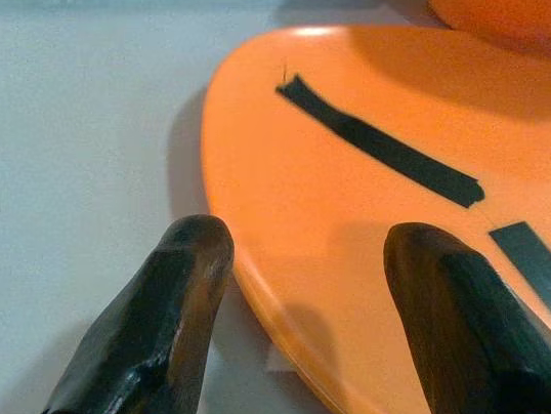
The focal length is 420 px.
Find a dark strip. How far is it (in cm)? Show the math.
Location: (434, 175)
Endpoints: (283, 85), (478, 200)
Apparent size = √((478 − 283)² + (200 − 85)²) = 226 px
True size ≈ 9.5 cm
Distance from the camera = focal length × true size ÷ apparent size = 420 × 9.5 ÷ 226 = 17.7 cm
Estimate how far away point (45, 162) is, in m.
0.159
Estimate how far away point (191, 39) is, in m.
0.214
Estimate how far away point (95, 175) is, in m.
0.156
